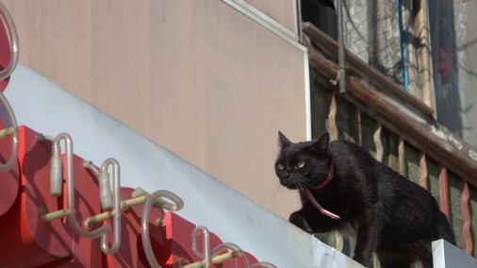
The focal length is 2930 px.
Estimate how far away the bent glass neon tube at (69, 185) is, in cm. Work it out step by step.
Endpoints: (55, 136), (98, 238)
Physical size: about 39.9 cm
Size in pixels = sqrt((98 - 55)^2 + (238 - 136)^2) = 111 px
Distance from the camera = focal length * physical size / size in pixels = 2930 * 39.9 / 111 = 1053.2 cm
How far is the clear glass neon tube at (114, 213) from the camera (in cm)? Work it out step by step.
Endpoints: (111, 157), (110, 254)
Physical size: about 35.8 cm
Size in pixels = sqrt((111 - 110)^2 + (254 - 157)^2) = 97 px
Distance from the camera = focal length * physical size / size in pixels = 2930 * 35.8 / 97 = 1081.4 cm
